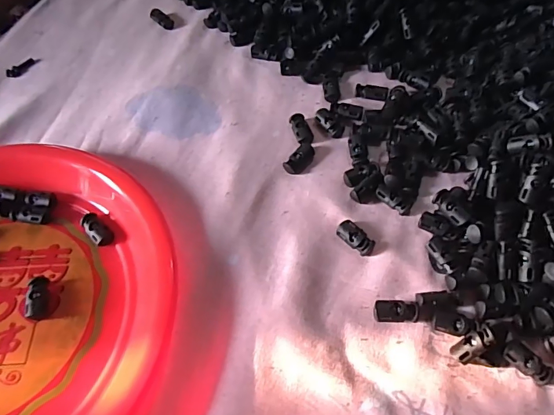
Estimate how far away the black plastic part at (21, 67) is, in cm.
41.7
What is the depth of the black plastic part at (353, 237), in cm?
29.6
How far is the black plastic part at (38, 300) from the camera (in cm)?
28.0
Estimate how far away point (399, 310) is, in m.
0.27
